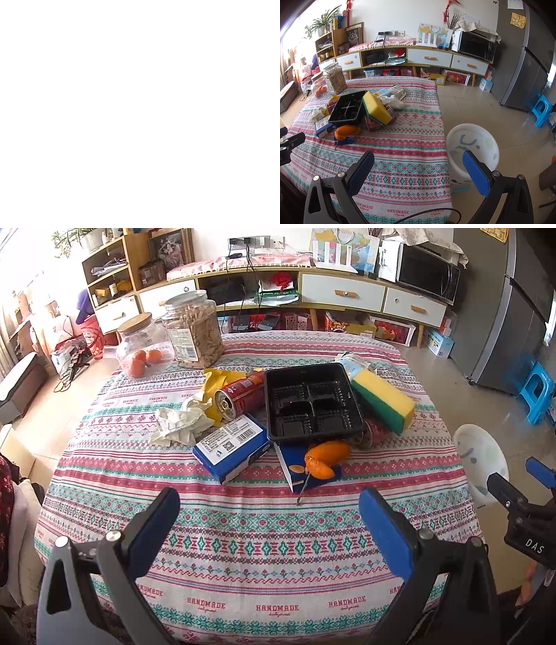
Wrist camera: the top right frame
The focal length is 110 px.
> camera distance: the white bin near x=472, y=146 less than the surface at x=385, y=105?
no
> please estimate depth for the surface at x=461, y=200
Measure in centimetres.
39.6 centimetres
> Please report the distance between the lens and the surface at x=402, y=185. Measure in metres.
0.185 metres
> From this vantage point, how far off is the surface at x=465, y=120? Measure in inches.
30.8 inches
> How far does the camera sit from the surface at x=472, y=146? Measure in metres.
0.380 metres
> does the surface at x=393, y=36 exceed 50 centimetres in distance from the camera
yes
